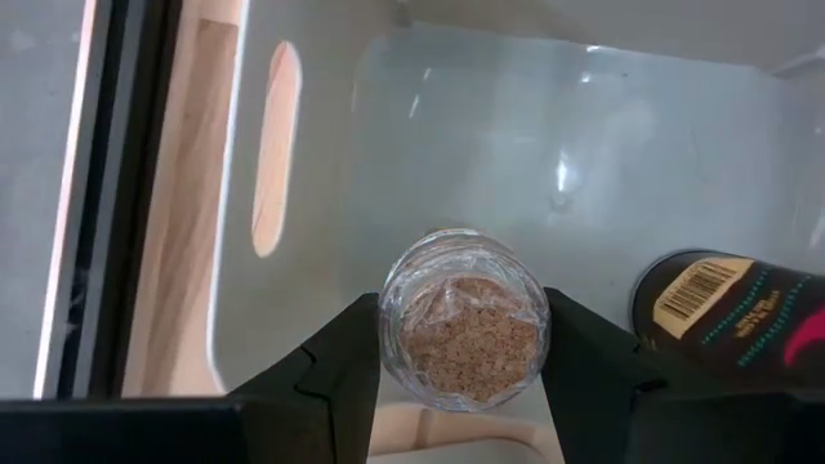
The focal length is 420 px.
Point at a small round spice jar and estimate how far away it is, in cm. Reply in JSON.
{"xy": [465, 308], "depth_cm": 8.5}
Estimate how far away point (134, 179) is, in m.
0.172
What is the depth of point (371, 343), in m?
0.088
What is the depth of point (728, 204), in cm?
16.2
